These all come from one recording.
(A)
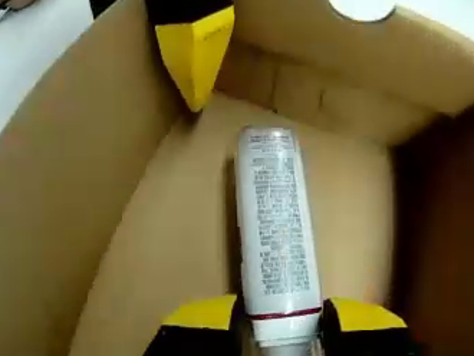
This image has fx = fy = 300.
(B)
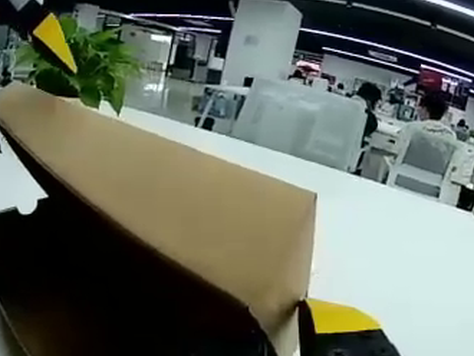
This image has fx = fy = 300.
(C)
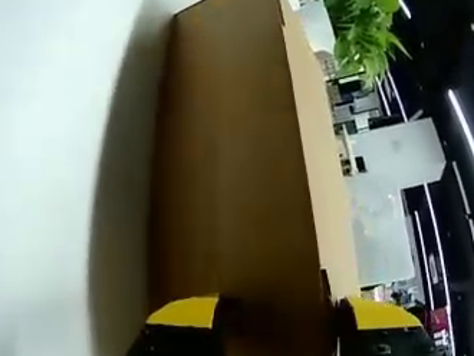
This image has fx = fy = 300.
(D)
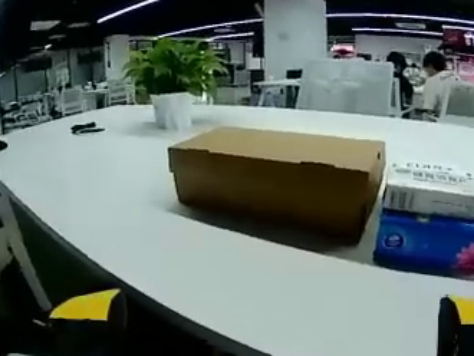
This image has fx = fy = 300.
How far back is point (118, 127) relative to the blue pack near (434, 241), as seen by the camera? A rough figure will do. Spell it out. ninety-two centimetres
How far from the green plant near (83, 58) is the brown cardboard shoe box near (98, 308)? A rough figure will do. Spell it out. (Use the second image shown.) sixty centimetres
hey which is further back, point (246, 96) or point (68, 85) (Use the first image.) point (246, 96)
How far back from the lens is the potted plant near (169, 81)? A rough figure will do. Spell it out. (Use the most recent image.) one hundred centimetres
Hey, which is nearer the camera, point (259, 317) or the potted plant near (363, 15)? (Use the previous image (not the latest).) point (259, 317)
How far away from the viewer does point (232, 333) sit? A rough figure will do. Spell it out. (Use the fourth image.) twenty-three centimetres
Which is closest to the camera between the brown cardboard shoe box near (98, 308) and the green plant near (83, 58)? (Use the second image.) the brown cardboard shoe box
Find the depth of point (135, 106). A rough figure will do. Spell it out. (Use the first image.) thirteen centimetres
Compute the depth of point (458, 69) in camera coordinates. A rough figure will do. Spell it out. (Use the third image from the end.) four hundred thirteen centimetres
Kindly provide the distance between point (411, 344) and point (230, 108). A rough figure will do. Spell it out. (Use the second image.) three hundred fifty-one centimetres
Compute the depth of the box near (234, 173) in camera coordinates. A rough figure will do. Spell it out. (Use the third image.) fourteen centimetres
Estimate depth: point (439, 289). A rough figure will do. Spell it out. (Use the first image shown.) eleven centimetres
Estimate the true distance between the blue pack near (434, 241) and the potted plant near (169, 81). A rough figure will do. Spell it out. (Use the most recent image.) ninety-four centimetres
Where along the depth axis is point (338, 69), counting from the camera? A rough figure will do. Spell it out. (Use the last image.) one hundred thirty centimetres
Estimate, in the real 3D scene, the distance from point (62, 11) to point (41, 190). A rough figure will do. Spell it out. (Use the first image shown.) twenty-five centimetres
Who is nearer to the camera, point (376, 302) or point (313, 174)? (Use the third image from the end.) point (376, 302)
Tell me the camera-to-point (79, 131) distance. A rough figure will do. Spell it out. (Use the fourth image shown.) one hundred thirteen centimetres
